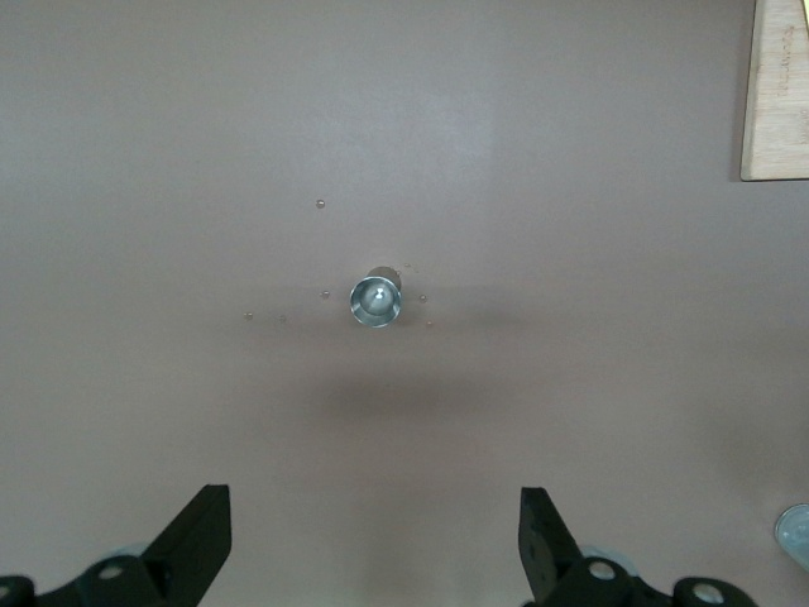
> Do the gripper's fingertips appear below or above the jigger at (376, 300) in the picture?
Below.
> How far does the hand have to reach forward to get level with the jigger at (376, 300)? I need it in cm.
30.0 cm.
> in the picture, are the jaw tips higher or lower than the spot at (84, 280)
Lower.
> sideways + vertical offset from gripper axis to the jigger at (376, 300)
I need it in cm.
Left by 2.1 cm / up by 4.4 cm.
